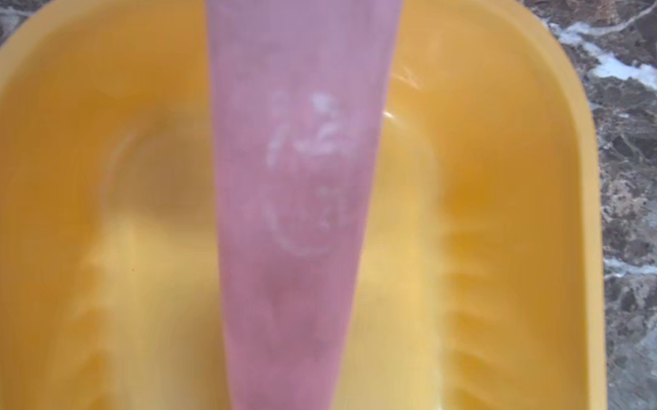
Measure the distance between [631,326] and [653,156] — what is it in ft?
0.24

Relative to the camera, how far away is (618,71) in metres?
0.20

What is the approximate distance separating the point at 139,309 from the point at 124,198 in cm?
3.9

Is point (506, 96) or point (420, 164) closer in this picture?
point (506, 96)

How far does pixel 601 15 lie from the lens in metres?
0.20

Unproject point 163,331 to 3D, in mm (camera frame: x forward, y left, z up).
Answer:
(143, 62, -45)

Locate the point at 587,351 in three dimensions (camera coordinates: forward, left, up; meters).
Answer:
(0.119, -0.070, -0.039)

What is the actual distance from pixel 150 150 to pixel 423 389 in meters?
0.14

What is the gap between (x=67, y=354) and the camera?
0.392 ft

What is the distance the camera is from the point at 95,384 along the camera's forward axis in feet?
0.43

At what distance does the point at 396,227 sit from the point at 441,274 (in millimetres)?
26

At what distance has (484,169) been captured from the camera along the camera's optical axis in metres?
0.15

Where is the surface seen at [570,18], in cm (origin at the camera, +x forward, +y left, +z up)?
(19.8, -10.4, 7.5)

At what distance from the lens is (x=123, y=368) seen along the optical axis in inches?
5.51

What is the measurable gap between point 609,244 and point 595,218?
0.10 meters

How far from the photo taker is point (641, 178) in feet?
0.68

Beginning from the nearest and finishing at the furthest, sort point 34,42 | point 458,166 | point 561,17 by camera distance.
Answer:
point 34,42 < point 458,166 < point 561,17

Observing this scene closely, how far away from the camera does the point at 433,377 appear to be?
0.17 m

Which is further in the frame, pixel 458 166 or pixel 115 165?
pixel 458 166

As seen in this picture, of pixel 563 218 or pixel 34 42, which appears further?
pixel 563 218

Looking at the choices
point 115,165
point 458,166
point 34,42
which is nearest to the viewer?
point 34,42

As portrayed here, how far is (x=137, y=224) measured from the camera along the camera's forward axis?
0.14 metres

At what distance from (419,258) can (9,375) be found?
0.14m
